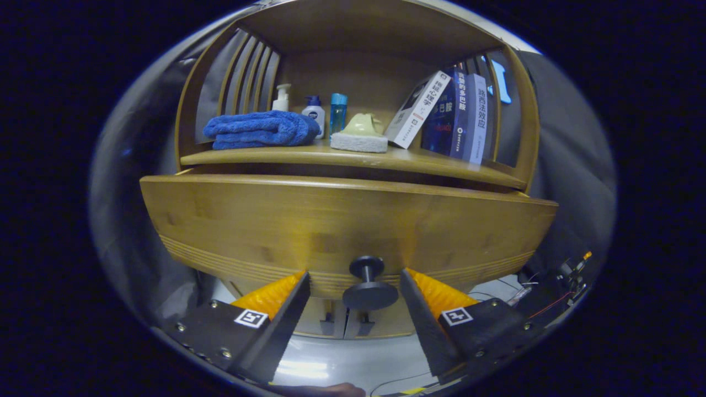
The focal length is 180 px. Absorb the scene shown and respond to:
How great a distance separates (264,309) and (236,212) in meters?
0.09

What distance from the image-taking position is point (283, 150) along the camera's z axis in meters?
0.19

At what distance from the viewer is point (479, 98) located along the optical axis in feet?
0.80

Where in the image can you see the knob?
(368, 284)

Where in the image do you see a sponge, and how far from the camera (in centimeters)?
[359, 135], 20.5 centimeters

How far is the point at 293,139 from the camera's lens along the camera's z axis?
0.22 meters

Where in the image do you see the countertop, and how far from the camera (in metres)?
(353, 157), 0.180 metres

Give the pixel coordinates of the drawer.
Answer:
(342, 226)

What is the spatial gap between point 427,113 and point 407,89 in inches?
8.35

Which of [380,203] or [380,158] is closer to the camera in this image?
[380,203]

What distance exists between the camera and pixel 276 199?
0.396 ft

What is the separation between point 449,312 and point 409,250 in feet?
0.25

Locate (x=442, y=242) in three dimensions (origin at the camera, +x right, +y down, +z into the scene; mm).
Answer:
(74, 36, 141)

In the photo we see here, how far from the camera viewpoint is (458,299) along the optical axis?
3.43 inches

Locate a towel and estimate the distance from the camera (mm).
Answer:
[259, 129], 204 mm

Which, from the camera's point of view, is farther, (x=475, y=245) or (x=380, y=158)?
(x=380, y=158)

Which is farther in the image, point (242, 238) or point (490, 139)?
point (490, 139)

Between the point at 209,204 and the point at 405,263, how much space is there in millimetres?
185

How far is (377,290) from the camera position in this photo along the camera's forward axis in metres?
0.12

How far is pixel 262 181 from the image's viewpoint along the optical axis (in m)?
0.12

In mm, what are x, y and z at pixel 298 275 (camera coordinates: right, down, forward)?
(-48, 67, 134)

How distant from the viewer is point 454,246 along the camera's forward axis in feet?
0.47
